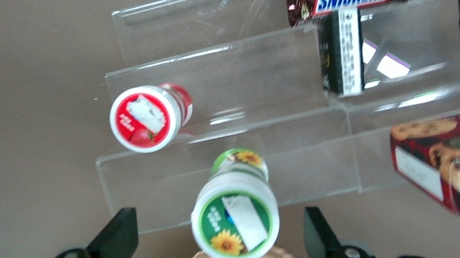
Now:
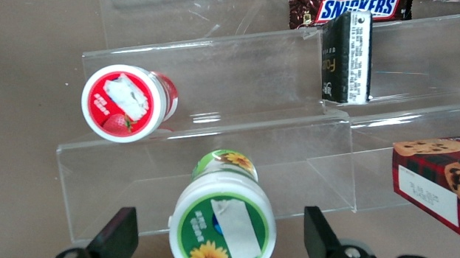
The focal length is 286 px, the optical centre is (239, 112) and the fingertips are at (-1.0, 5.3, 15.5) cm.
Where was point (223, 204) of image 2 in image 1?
[231, 200]
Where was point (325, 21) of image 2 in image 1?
[321, 13]
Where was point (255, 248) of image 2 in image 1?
[262, 233]
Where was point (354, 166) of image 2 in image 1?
[355, 151]
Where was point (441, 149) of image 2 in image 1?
[430, 131]
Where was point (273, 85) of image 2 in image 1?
[277, 82]
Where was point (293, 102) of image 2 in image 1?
[297, 95]
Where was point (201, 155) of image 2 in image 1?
[218, 154]
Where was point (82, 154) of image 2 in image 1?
[116, 163]
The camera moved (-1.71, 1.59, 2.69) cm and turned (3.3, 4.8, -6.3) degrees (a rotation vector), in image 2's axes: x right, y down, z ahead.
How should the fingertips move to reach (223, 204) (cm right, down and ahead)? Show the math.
Same point in image 1: (231, 200)
Lens distortion: small
Without the rotation = (231, 200) rotated by (-3.3, -4.8, 6.3) degrees = (196, 216)
Shift in x = 196 - 223 = -27 px
Pixels from centre = 196 - 239 = -43 px
Depth = (focal length · move right - pixels from centre · move ahead) / shift = (286 · (-1.71) - (-43) · 2.69) / (-27) = (-489.06 - (-115.67)) / (-27) = -373.39 / (-27) = 13.8 cm
Right of the camera = (x - centre x) · depth / focal length = (223 - 239) · 13.8 / 286 = -0.8 cm
Down from the camera = (y - centre y) · depth / focal length = (204 - 112) · 13.8 / 286 = 4.4 cm
From the fingertips = (right, down, depth) - fingertips = (-0.8, 4.4, 13.8) - (-1.0, 5.3, 15.5) = (0.2, -0.9, -1.7) cm
Between the fingers? maybe
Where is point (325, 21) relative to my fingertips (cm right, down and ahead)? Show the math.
Same point in image 1: (321, 13)
Lens distortion: small
Without the rotation = (321, 13) rotated by (-3.3, -4.8, 6.3) degrees = (304, 41)
Shift in x = 304 - 325 = -21 px
Pixels from centre = 304 - 239 = 65 px
Depth = (focal length · move right - pixels from centre · move ahead) / shift = (286 · (-1.71) - 65 · 2.69) / (-21) = (-489.06 - 174.85) / (-21) = -663.91 / (-21) = 31.6 cm
Right of the camera = (x - centre x) · depth / focal length = (325 - 239) · 31.6 / 286 = 9.5 cm
Down from the camera = (y - centre y) · depth / focal length = (21 - 112) · 31.6 / 286 = -10.1 cm
From the fingertips = (right, down, depth) - fingertips = (9.5, -10.1, 31.6) - (-1.0, 5.3, 15.5) = (10.5, -15.4, 16.1) cm
Between the fingers? no
